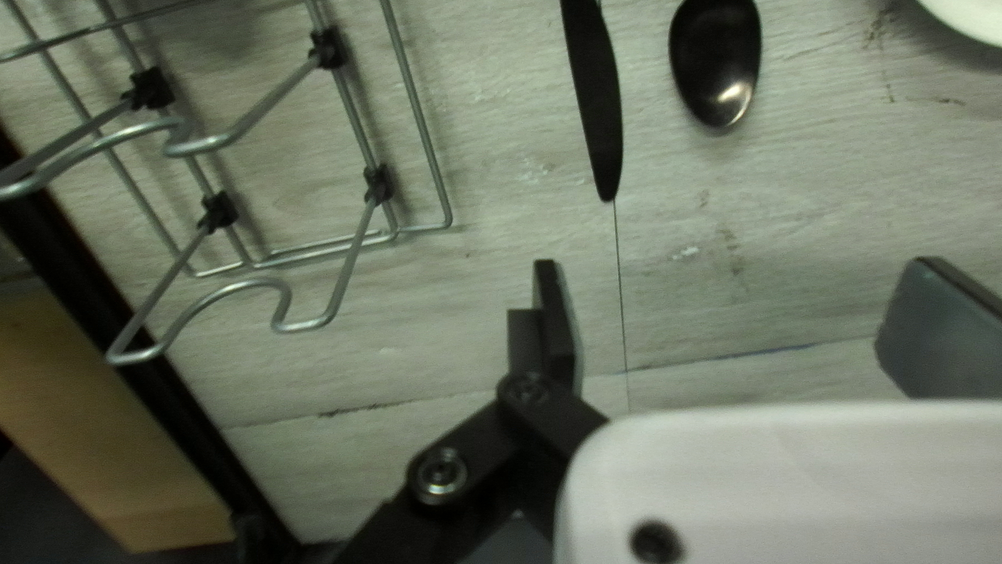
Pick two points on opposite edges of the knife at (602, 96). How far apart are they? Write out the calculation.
True span ≈ 2.1 cm
Opposite edges: (578, 102), (620, 93)
Apparent span = √((620 − 578)² + (102 − 93)²) = 43 px
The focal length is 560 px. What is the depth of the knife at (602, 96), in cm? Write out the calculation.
Distance = focal length × true span / apparent span = 560 × 2.1 / 43 = 27.3 cm
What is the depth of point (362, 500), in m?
0.472
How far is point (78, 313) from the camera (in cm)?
33.3
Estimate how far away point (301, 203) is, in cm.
31.2
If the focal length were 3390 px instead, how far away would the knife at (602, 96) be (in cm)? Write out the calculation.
Distance = focal length × true span / apparent span = 3390 × 2.1 / 43 = 165.6 cm
